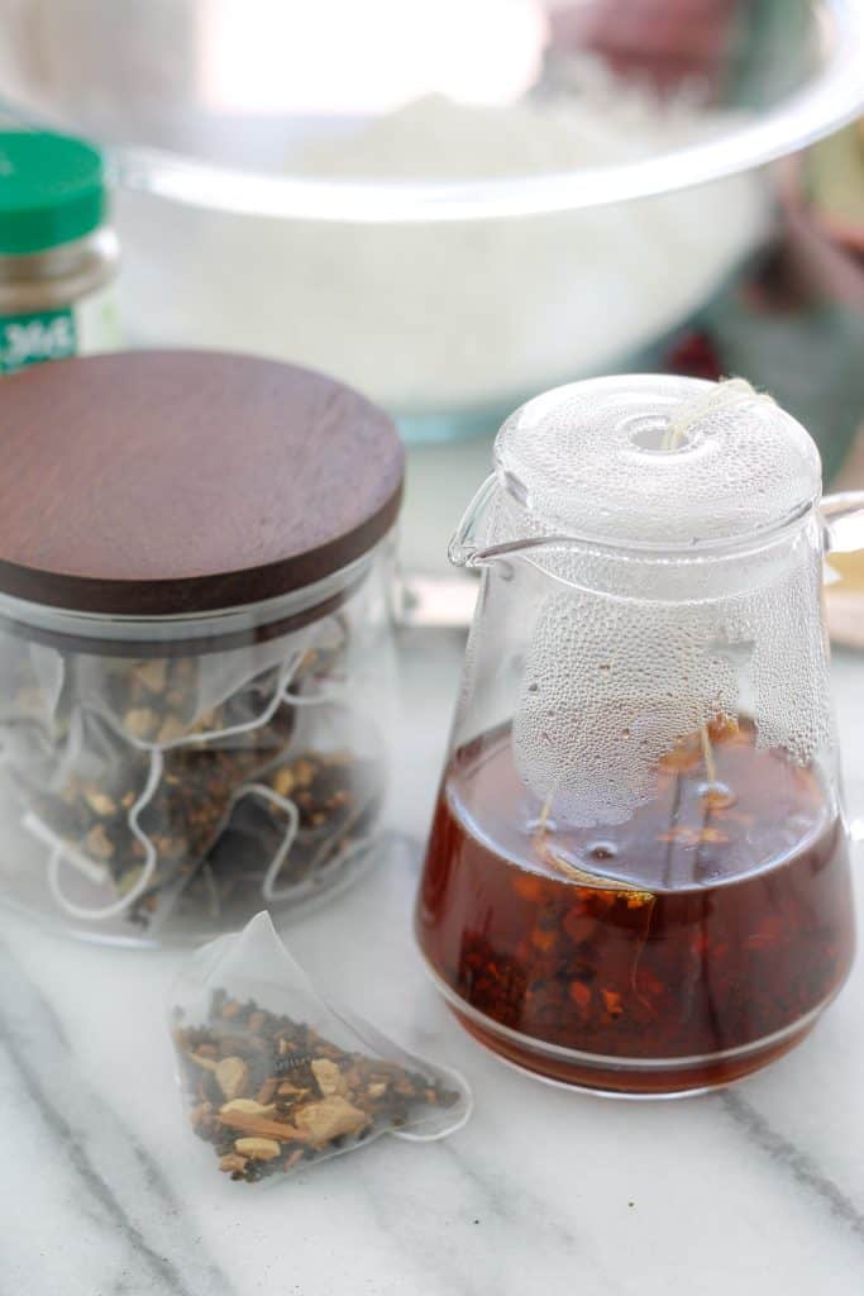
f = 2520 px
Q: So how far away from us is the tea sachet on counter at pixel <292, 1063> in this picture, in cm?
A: About 55.0 cm.
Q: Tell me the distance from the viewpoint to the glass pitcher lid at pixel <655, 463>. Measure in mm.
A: About 525 mm.
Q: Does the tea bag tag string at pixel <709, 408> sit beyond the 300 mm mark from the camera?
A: Yes.
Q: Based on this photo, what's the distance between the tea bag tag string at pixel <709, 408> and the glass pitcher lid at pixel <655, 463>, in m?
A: About 0.024 m.
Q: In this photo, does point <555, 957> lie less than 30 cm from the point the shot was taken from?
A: No.
